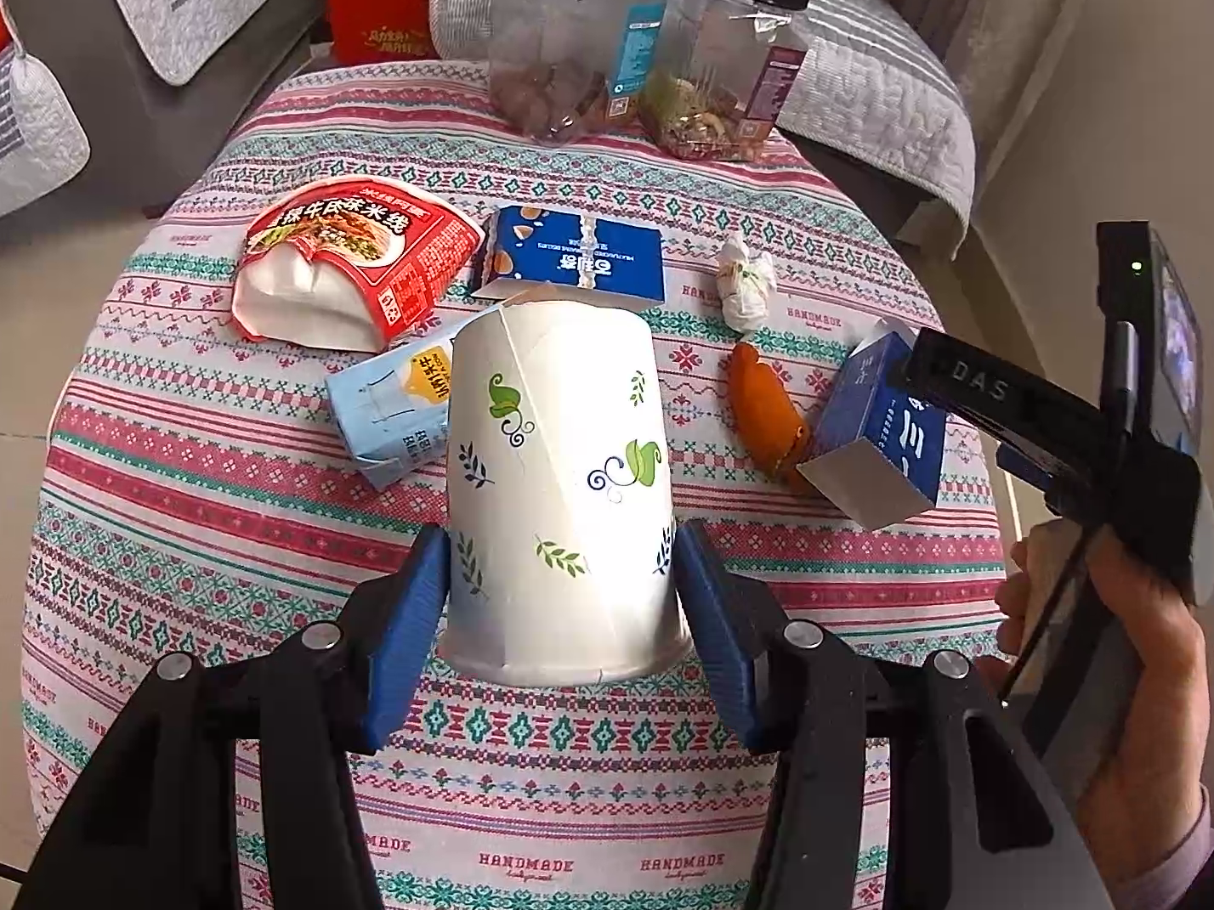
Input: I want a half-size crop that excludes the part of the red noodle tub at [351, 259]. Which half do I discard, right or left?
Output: left
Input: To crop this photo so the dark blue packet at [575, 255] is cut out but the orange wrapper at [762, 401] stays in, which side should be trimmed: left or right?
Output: left
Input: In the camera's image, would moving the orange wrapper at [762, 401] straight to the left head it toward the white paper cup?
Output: yes
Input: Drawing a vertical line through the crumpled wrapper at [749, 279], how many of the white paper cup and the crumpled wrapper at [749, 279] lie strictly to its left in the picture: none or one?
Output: one
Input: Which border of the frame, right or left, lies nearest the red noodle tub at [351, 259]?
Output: left
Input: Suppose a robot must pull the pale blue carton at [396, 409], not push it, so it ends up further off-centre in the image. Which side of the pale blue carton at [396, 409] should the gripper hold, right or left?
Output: left
